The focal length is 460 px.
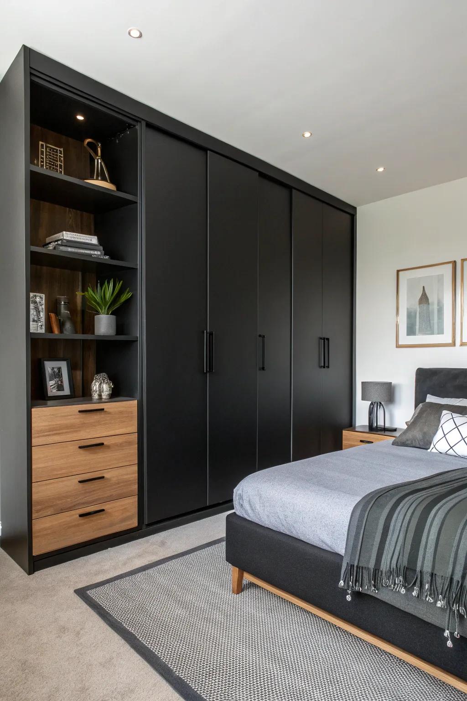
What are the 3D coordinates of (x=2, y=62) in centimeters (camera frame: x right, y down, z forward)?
(-125, -156, 249)

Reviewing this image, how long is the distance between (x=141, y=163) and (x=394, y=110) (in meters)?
1.63

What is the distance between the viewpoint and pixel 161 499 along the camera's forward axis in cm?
294

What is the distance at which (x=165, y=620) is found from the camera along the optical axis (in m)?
1.92

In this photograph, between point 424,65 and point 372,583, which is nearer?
point 372,583

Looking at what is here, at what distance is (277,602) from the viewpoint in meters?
2.09

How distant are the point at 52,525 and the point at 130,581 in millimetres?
524

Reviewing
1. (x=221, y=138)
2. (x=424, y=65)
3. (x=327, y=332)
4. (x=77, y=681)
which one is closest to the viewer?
(x=77, y=681)

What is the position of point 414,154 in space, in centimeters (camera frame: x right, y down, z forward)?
(139, -150, 353)

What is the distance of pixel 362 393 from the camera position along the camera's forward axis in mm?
4207

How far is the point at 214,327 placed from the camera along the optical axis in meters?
3.29

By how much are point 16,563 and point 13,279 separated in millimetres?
1526

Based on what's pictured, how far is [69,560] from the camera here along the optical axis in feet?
8.22

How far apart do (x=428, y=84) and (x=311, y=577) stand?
105 inches

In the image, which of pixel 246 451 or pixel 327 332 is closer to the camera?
pixel 246 451

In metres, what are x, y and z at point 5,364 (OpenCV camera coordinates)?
(-1.29, 0.08, 2.60)

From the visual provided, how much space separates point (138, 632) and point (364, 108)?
122 inches

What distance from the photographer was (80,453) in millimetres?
2551

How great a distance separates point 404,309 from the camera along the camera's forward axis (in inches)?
171

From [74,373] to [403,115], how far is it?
8.90 feet

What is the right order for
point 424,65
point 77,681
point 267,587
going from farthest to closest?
point 424,65 → point 267,587 → point 77,681

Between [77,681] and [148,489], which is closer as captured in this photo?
[77,681]

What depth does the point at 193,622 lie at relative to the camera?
1919 mm
